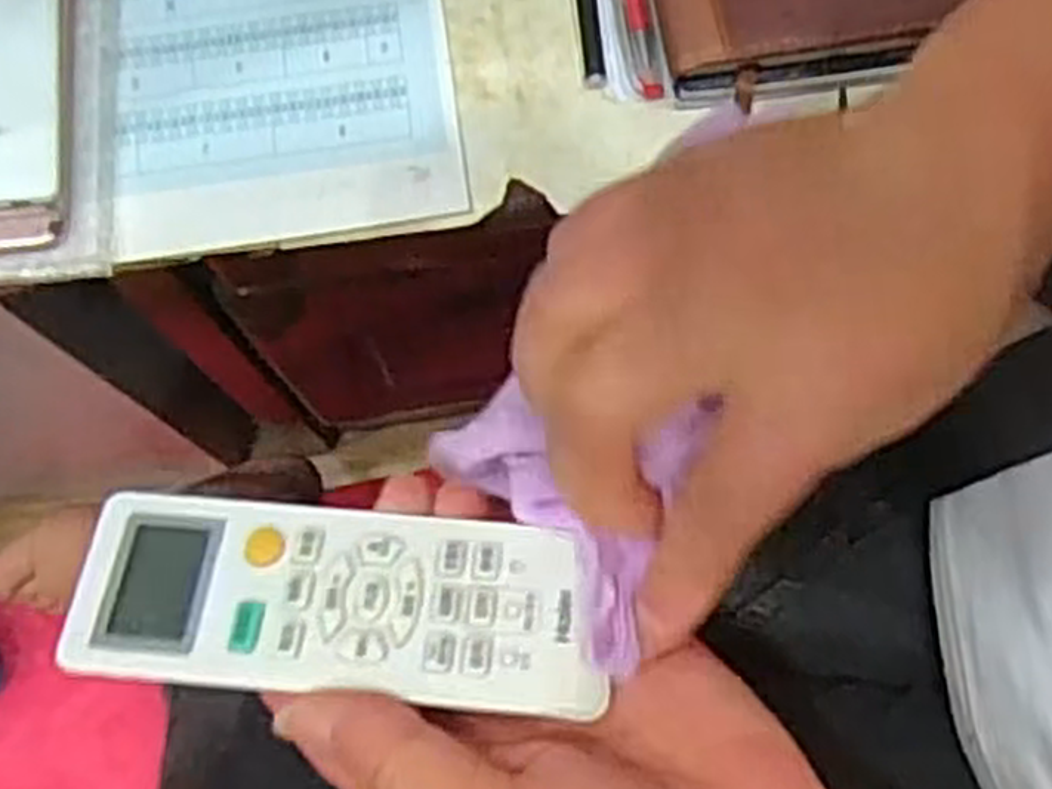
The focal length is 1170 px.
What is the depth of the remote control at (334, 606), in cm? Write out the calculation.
Opposite edges: (77, 578), (590, 627)
Real size parallel to the image plane: about 13.1 cm
Size in the image = sqrt((590 - 77)^2 + (627 - 578)^2) = 515 px
Depth = focal length * real size / size in the image = 1170 * 13.1 / 515 = 29.8 cm
